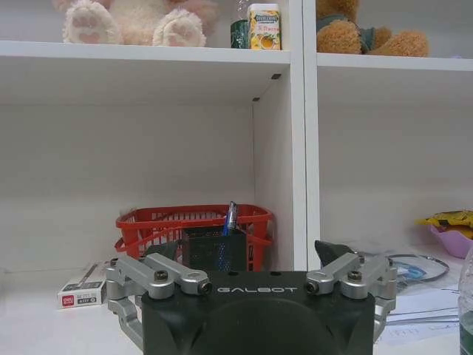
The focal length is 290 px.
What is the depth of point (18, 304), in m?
0.42
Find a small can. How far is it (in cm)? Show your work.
Position in the image: (263, 15)
Opposite edges: (249, 27), (280, 26)
Size in the image = √((280 − 249)² + (27 − 26)²) = 31 px
True size ≈ 4.4 cm
Distance from the camera = focal length × true size / size in the image = 290 × 4.4 / 31 = 41.2 cm
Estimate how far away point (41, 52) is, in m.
0.34
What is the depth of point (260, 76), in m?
0.43
